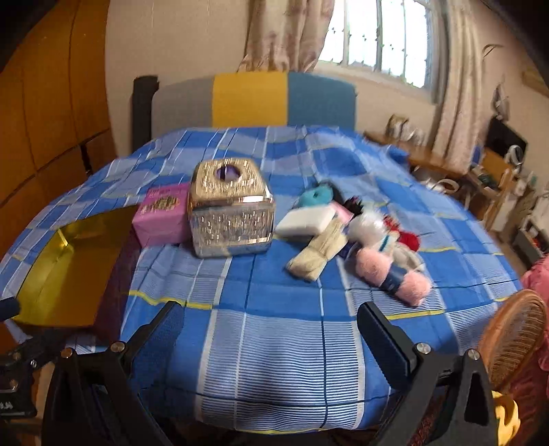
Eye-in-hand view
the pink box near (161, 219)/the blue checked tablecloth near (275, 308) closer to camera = The blue checked tablecloth
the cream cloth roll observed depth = 294 millimetres
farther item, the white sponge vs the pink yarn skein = The white sponge
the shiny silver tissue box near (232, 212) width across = 114 millimetres
